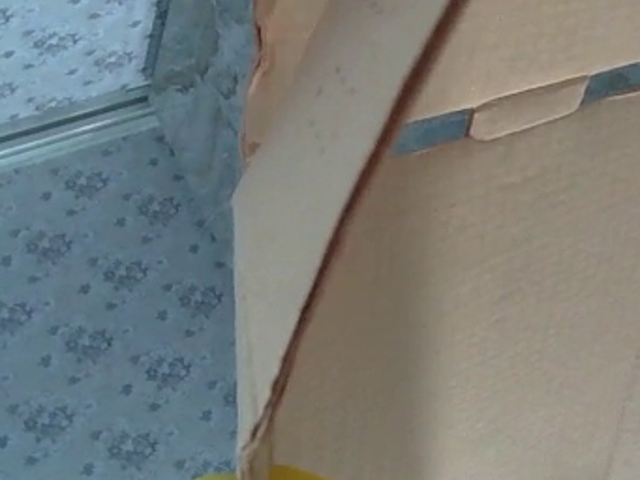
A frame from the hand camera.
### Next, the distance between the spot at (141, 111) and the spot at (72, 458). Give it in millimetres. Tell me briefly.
Just about 391 mm.

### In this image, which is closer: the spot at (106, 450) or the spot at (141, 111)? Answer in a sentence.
The spot at (106, 450) is nearer the lens.

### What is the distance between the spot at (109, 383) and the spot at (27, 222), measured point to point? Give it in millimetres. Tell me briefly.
approx 199 mm

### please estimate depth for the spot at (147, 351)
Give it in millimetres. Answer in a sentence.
I'd say 759 mm.

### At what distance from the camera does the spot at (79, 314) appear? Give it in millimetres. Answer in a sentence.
The depth is 750 mm.

